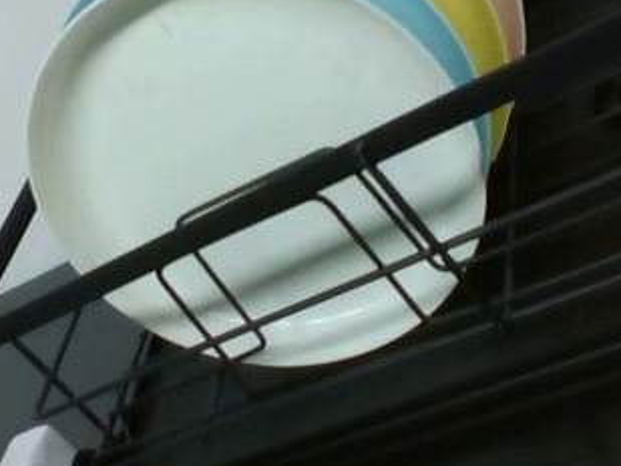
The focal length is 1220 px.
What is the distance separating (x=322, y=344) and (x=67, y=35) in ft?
0.549

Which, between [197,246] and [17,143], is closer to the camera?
[197,246]

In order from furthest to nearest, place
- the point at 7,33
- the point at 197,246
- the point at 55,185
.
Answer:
1. the point at 7,33
2. the point at 55,185
3. the point at 197,246

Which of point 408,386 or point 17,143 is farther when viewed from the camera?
point 17,143

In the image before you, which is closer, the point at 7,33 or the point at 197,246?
the point at 197,246

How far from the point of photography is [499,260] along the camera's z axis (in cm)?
51.3

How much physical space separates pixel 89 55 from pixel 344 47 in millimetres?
103

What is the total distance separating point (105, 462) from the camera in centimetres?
56.4

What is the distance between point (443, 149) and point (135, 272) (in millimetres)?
128

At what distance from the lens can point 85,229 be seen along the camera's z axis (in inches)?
20.36

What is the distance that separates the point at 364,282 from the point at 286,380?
0.098 m

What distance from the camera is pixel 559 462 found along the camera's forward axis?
0.439 metres

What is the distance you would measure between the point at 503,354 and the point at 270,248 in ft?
0.340

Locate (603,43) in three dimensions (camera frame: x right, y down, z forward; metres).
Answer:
(0.086, -0.056, 0.367)

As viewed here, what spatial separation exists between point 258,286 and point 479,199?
10.1 cm

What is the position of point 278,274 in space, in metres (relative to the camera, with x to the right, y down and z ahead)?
(-0.013, 0.017, 0.511)

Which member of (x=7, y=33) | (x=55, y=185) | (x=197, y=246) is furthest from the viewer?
(x=7, y=33)

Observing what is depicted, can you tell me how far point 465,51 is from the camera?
0.465m

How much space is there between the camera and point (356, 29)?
0.447 metres

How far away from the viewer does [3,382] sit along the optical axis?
72.5 cm

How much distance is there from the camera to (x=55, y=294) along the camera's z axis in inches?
18.16

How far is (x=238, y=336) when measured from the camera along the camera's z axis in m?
0.521

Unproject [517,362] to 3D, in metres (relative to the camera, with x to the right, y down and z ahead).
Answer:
(0.078, 0.049, 0.469)
